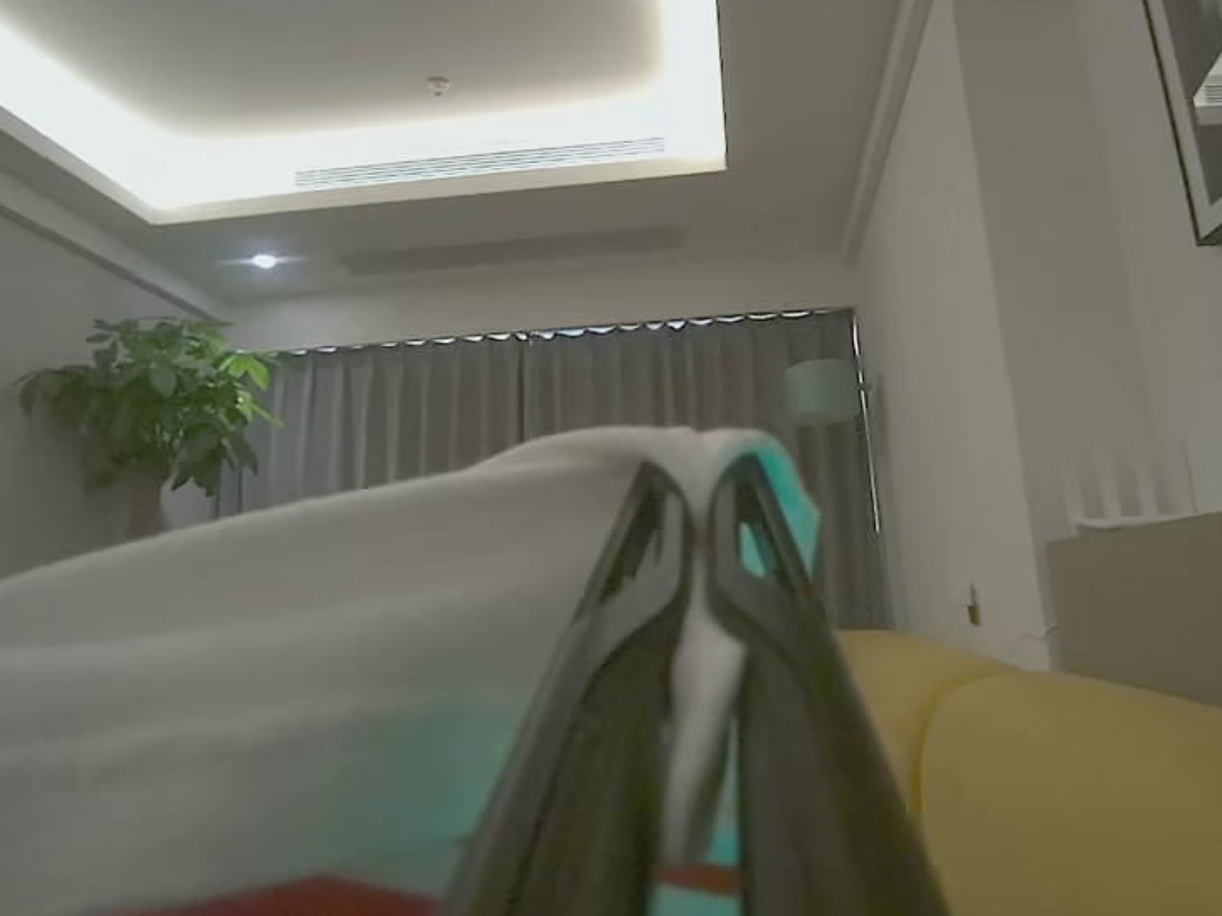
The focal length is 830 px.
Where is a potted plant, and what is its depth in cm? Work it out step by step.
Position in the image: (157, 402)
Endpoints: (96, 322), (218, 484)
Span in the image = sqrt((218 - 96)**2 + (484 - 322)**2) = 203 px
Actual span ~ 75.9 cm
Distance from the camera = focal length * actual span / span in the image = 830 * 75.9 / 203 = 310.3 cm
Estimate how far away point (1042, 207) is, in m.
1.770
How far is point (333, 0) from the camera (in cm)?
231.6
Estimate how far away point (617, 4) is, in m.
2.354
